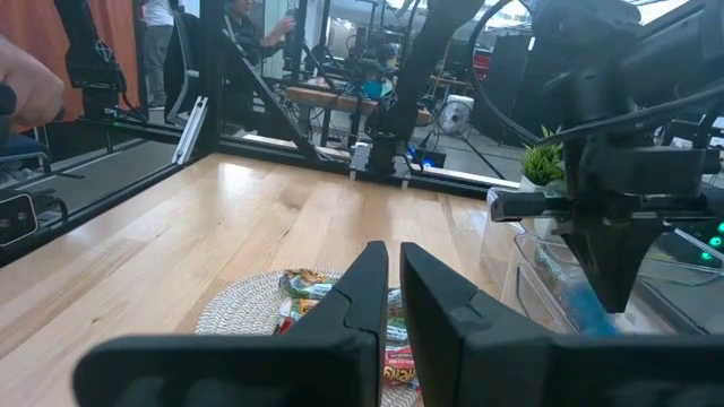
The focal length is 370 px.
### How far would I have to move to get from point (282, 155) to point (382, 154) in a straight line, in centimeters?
about 20.9 cm

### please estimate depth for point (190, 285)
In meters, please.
about 0.366 m

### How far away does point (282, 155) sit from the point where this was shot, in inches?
about 30.1 in

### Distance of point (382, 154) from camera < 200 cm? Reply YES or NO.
YES

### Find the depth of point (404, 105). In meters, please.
about 0.675 m

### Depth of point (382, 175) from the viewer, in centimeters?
about 74.4 cm

